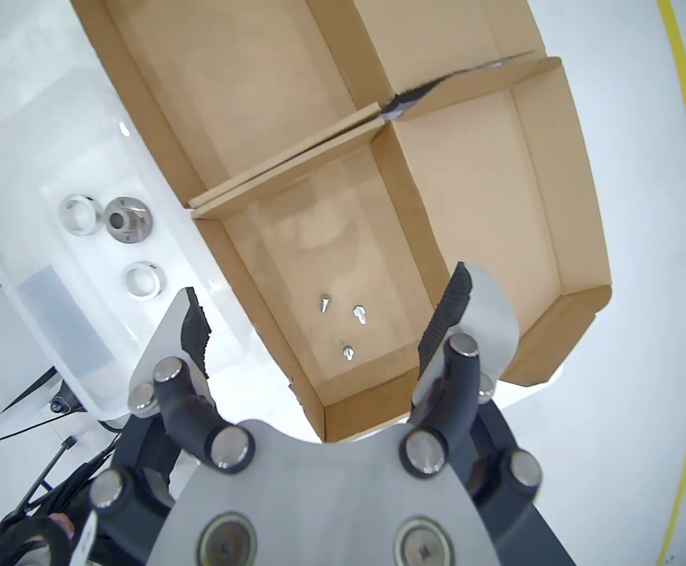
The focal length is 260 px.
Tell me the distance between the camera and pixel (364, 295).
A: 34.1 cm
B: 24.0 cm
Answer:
A
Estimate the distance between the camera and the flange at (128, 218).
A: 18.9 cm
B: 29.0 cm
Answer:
B
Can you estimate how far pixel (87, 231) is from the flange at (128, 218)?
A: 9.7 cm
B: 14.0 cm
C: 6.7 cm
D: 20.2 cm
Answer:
C
